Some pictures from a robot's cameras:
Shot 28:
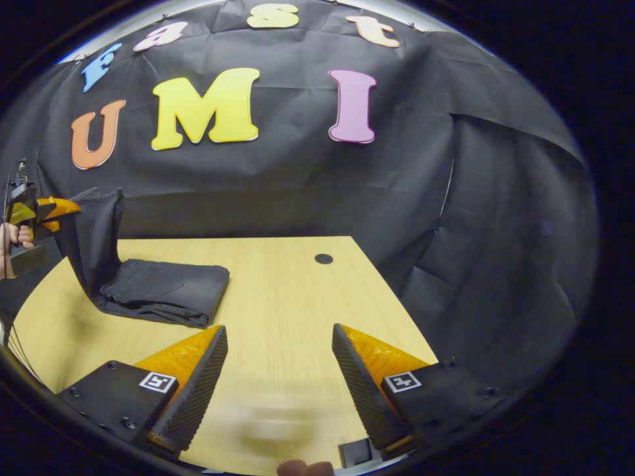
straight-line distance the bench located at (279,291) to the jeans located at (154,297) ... 11.1 inches.
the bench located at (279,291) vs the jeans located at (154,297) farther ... The bench.
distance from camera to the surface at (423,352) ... 12.2 inches.
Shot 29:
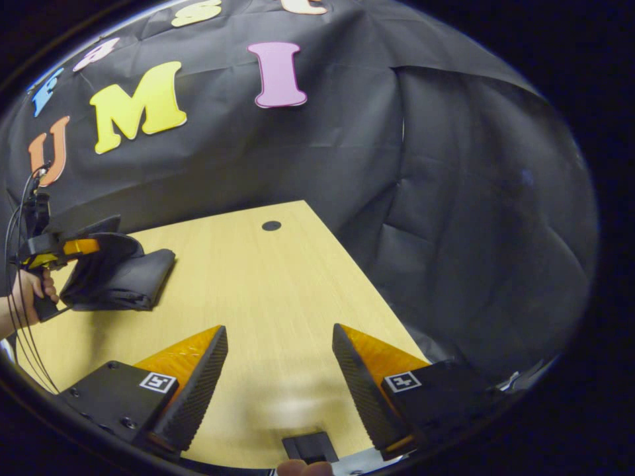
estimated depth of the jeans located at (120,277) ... 11.7 inches.
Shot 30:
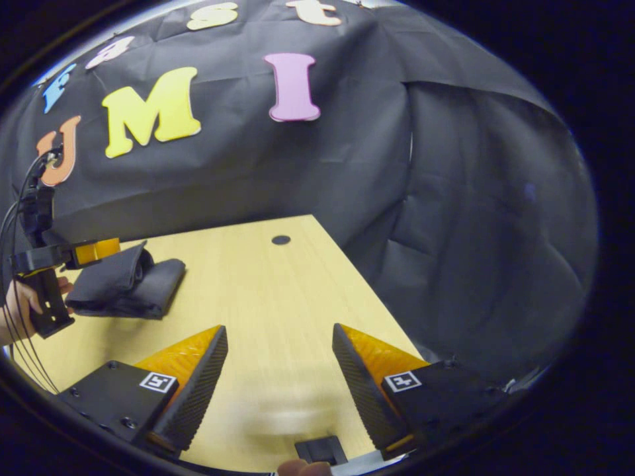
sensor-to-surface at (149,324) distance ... 10.9 inches.
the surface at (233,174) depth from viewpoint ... 23.5 inches.
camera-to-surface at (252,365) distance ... 9.6 inches.
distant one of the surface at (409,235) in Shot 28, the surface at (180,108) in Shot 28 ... The surface at (409,235) in Shot 28.
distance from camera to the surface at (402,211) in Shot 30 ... 34.0 inches.
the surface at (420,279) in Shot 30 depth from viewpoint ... 35.2 inches.
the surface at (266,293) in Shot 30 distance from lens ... 15.6 inches.
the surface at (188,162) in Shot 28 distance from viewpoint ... 20.8 inches.
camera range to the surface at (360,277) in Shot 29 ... 15.5 inches.
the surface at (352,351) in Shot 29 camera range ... 4.2 inches.
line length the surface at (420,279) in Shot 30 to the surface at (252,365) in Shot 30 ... 34.1 inches.
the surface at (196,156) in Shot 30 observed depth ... 20.4 inches.
